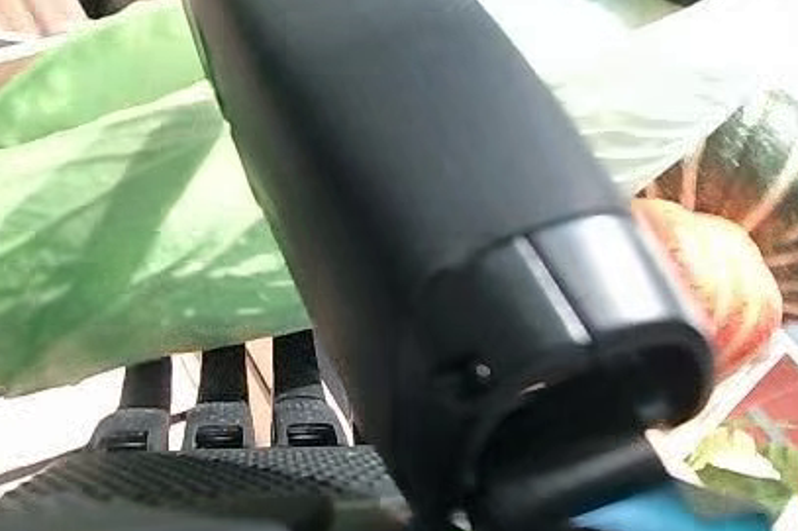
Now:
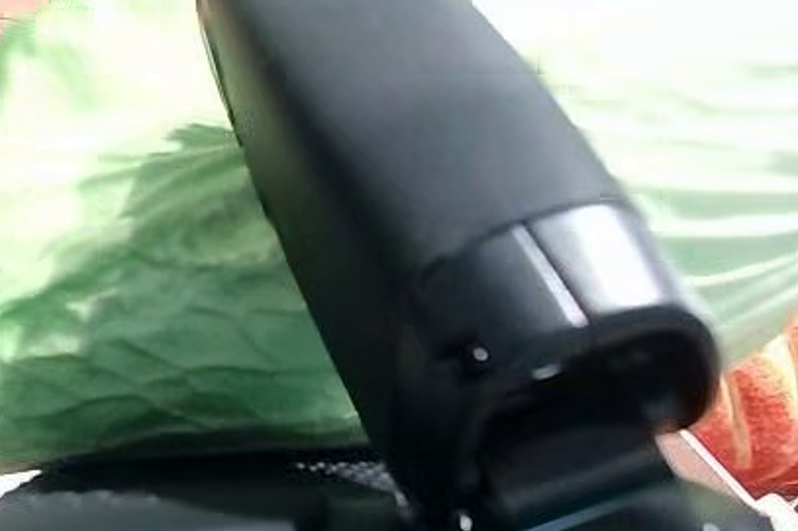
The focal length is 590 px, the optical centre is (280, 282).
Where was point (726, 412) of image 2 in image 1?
hidden
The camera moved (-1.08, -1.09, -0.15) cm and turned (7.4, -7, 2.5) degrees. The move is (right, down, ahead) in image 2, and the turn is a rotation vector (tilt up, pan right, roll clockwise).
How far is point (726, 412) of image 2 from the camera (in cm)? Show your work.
In image 1: hidden, so can't triangulate
Estimated depth: about 34.9 cm
